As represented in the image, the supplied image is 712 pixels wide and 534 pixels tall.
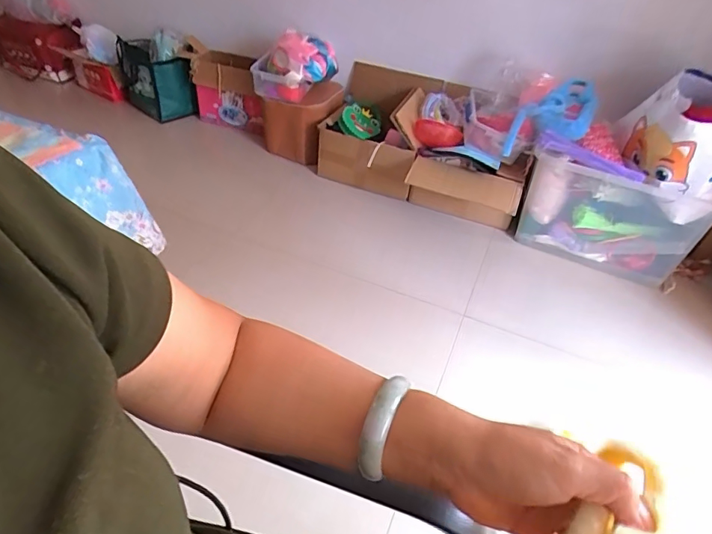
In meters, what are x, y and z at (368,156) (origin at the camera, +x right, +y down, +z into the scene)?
(0.043, -0.388, 1.657)

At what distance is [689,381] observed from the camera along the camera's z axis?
1.236 m

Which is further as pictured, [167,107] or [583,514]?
[167,107]

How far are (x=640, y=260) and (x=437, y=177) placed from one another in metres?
0.651

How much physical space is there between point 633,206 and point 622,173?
112 millimetres

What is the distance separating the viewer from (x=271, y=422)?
325 mm

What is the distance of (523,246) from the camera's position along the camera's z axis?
5.142 feet

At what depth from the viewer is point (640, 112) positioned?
4.134 feet

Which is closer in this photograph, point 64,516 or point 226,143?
point 64,516

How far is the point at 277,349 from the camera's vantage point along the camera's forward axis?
35.4cm

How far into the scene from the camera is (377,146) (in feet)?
5.335

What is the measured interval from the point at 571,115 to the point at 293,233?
37.40 inches

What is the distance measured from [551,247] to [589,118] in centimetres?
40.8

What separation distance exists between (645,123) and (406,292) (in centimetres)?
76.6

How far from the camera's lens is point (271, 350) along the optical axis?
351 millimetres

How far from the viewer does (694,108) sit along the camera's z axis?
1.291 metres

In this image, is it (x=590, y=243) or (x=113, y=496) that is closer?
(x=113, y=496)

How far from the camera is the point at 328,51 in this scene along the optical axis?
5.183 feet

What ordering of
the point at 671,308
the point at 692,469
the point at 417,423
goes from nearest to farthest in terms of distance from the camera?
the point at 417,423
the point at 692,469
the point at 671,308

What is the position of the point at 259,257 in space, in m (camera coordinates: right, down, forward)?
(-0.324, -0.031, 1.579)

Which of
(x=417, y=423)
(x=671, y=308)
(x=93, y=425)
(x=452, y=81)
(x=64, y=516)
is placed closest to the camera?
(x=64, y=516)

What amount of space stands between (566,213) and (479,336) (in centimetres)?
47.1

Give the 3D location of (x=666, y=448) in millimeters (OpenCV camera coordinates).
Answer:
(792, 462, 1202)
